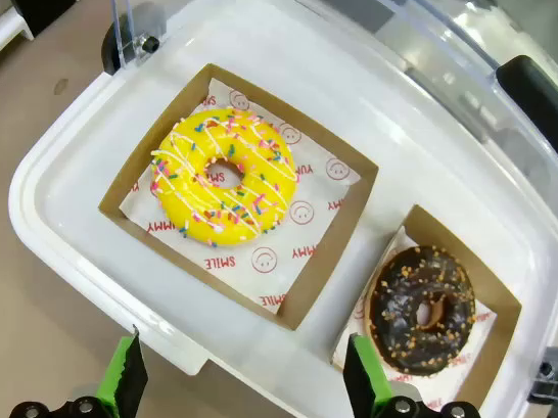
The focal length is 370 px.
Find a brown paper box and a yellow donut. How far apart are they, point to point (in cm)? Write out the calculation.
Brown paper box: pixel (303, 294), depth ≈ 23.5 cm
Yellow donut: pixel (219, 216), depth ≈ 21.8 cm
Difference across the image ≈ 7.2 cm
Depth difference = 23.5 - 21.8 = 1.7 cm
Distance = sqrt(difference across the image^2 + depth difference^2) = sqrt(7.2^2 + 1.7^2) = 7.4 cm
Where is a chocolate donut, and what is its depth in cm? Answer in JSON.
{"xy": [423, 274], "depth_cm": 22.7}
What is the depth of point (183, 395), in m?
0.24
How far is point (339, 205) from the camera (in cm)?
26.0
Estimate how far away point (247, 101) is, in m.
0.25
